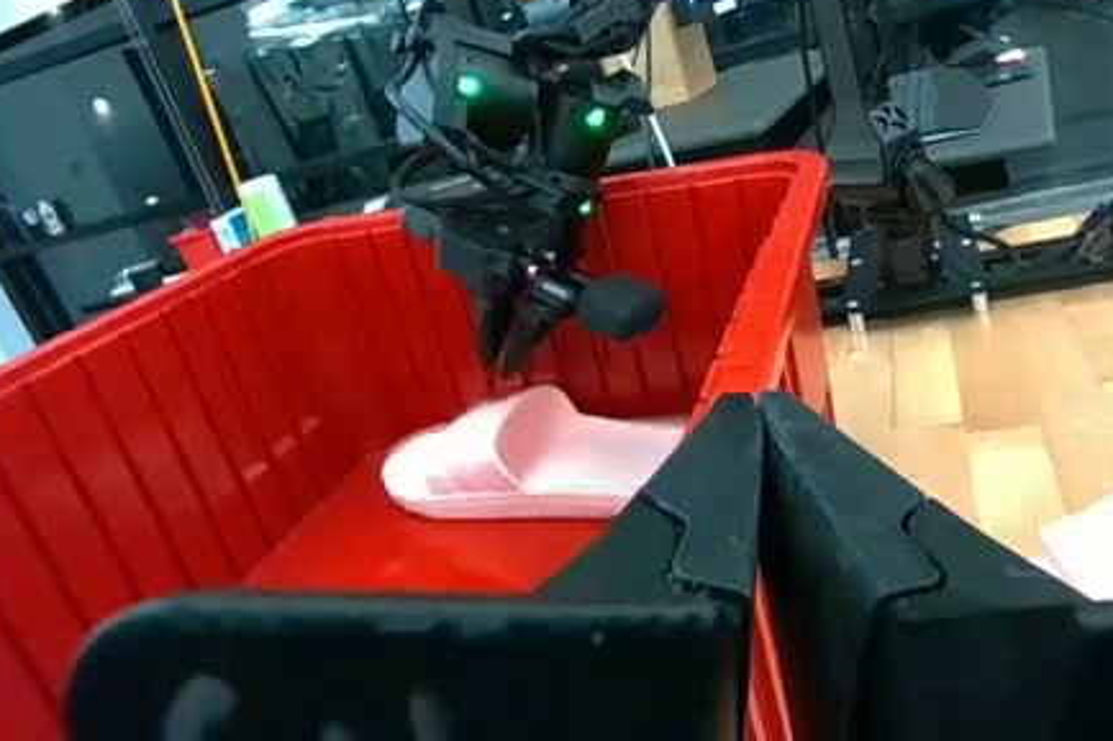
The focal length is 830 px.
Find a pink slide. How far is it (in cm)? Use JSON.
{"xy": [527, 460], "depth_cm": 58.5}
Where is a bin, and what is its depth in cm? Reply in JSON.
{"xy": [144, 467], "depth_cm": 51.3}
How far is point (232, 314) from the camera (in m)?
0.594
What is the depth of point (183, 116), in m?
3.509
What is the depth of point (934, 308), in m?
0.743
